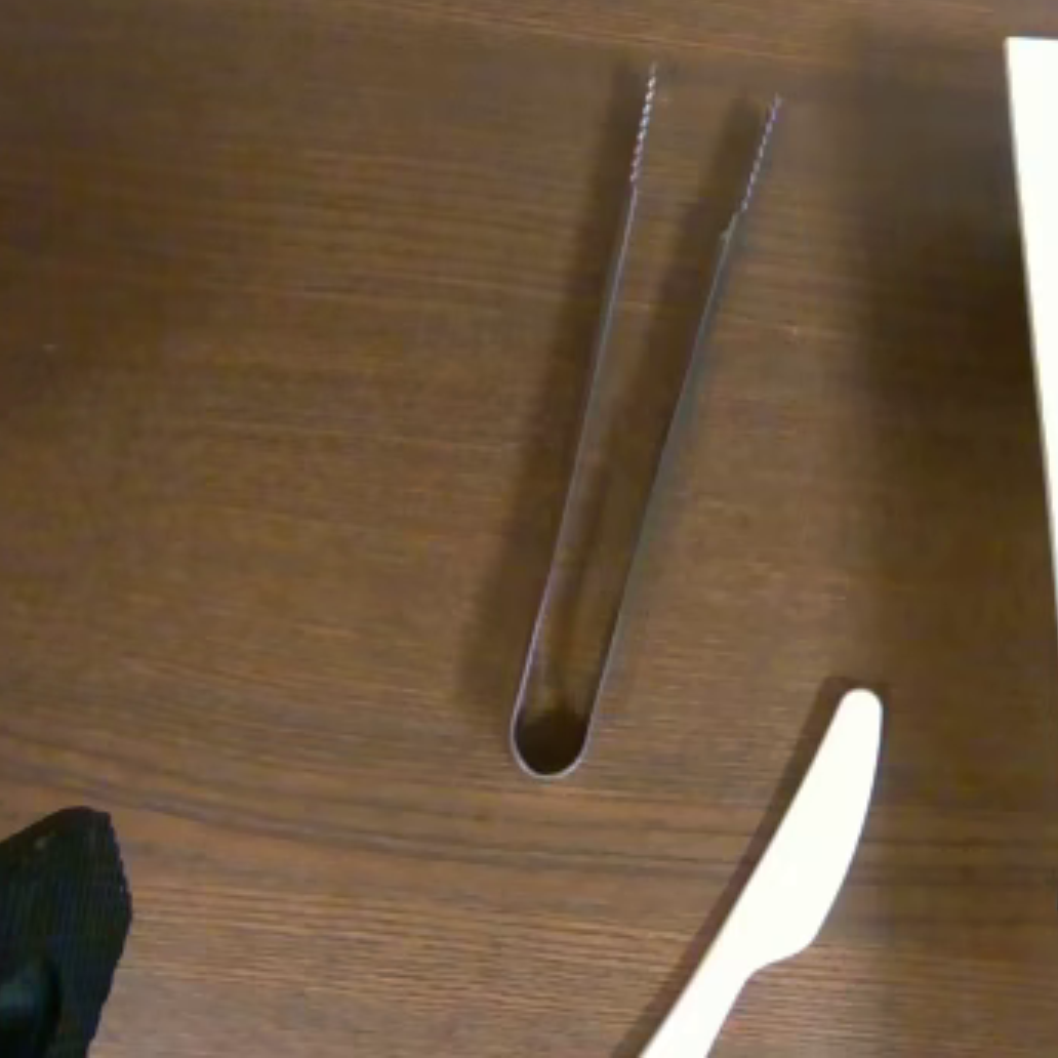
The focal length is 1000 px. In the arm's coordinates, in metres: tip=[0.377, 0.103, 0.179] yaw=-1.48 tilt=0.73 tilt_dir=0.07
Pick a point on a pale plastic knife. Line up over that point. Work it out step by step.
Pale plastic knife: at (801, 875)
Spot straight below the gripper: (582, 812)
Offset right in the picture ~ 0.060 m
Offset up in the picture ~ -0.015 m
Picture right, in the arm's axes = (cos(yaw), sin(yaw)) = (cos(-1.48), sin(-1.48)) = (0.091, -0.996)
Picture up, in the arm's axes = (-sin(yaw), cos(yaw)) = (0.996, 0.091)
Move = offset right * picture right + offset up * picture up = 0.060 * (0.091, -0.996) + (-0.015) * (0.996, 0.091) = (-0.009, -0.061) m
New position = tip + move = (0.377, 0.103) + (-0.009, -0.061) = (0.368, 0.042) m
Length of the move = sqrt((-0.009)**2 + (-0.061)**2) = 0.062 m
Lined up to begin with (within 0.02 m)? 0.062 >= 0.02, so no
